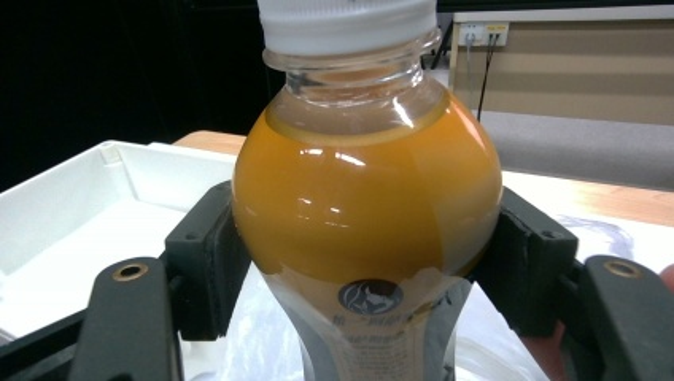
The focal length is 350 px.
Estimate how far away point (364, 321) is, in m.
0.070
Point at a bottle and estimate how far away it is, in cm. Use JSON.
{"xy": [366, 183], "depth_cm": 5.9}
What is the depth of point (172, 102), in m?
1.453
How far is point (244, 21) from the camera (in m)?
1.316
